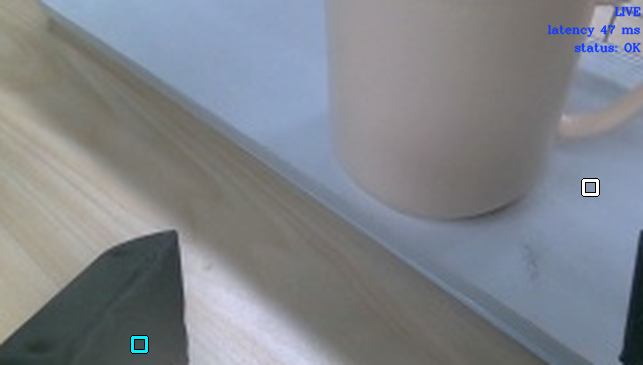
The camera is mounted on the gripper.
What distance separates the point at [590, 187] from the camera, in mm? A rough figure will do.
~218 mm

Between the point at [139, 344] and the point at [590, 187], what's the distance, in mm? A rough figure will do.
~188 mm

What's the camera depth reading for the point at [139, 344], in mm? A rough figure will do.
~81 mm

